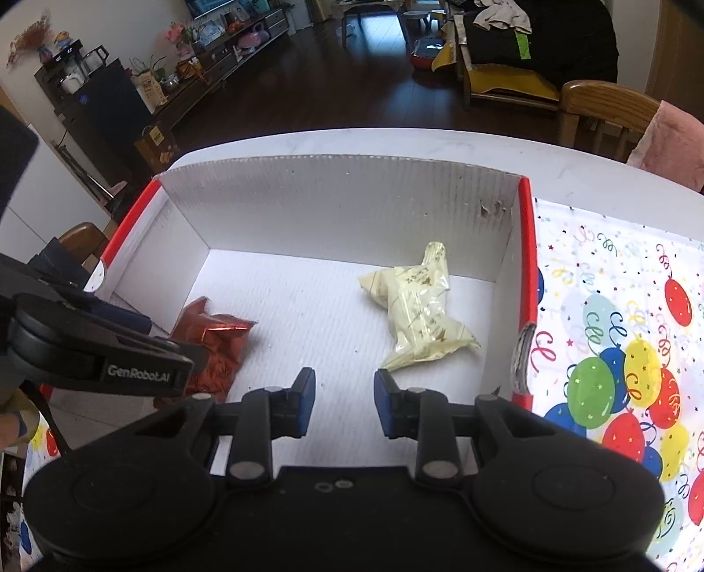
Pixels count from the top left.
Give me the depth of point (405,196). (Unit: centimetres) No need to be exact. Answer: The camera depth at point (405,196) is 20 centimetres.
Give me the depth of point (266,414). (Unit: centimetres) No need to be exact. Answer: The camera depth at point (266,414) is 8 centimetres.
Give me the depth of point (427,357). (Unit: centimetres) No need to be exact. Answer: The camera depth at point (427,357) is 20 centimetres.
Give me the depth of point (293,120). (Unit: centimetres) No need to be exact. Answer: The camera depth at point (293,120) is 182 centimetres.
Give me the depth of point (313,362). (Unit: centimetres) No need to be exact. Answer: The camera depth at point (313,362) is 24 centimetres.
